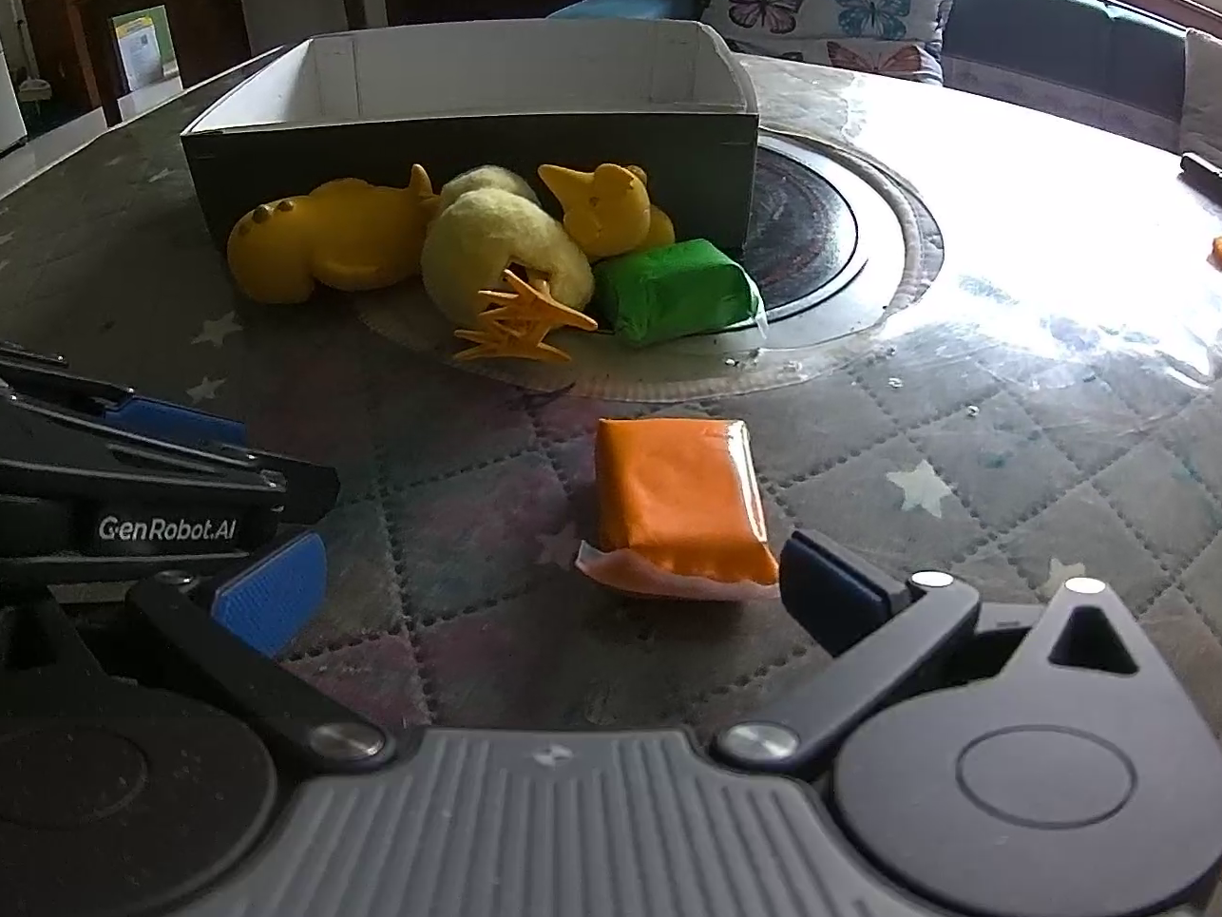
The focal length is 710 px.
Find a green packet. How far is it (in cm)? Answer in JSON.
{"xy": [670, 292], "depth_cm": 26.6}
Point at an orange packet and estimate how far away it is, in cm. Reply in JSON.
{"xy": [675, 500], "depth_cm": 18.1}
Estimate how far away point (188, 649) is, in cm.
6.8
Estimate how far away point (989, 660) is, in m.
0.073
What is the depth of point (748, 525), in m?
0.174
